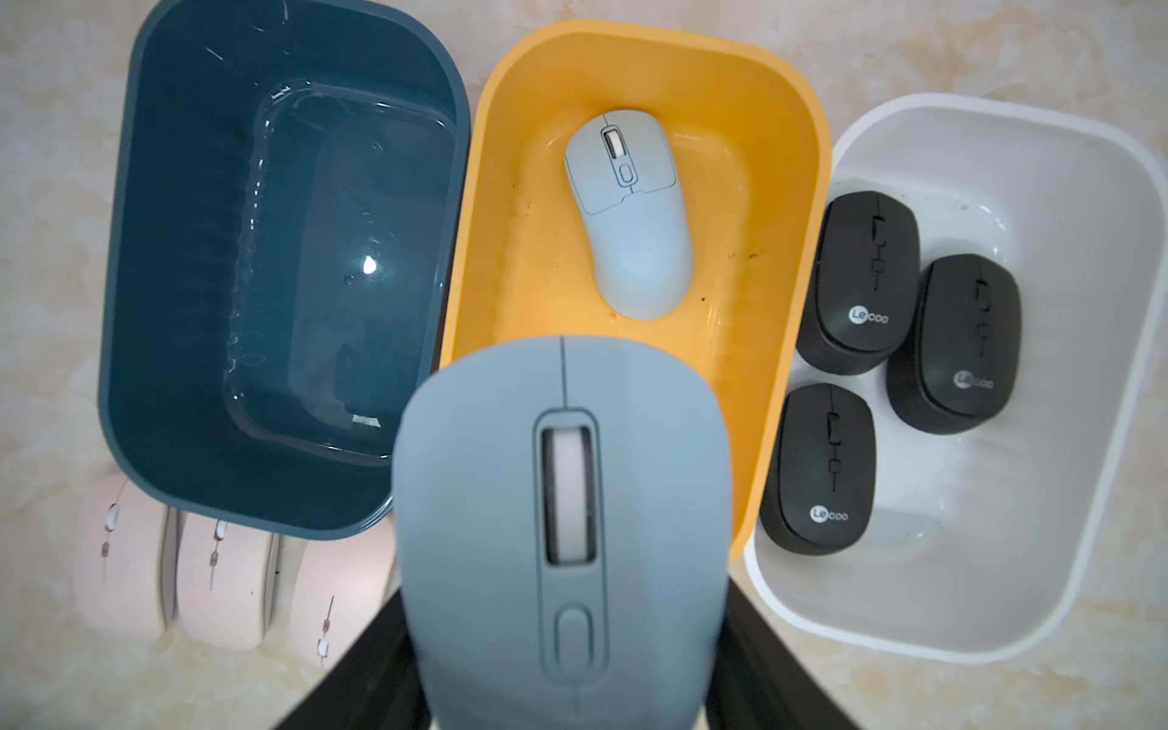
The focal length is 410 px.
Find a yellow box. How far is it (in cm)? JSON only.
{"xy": [732, 102], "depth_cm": 21.1}
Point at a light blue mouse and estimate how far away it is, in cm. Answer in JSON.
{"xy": [566, 497], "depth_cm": 6.4}
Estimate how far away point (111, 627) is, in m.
0.26
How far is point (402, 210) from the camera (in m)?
0.25
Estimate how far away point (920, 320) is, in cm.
23.1
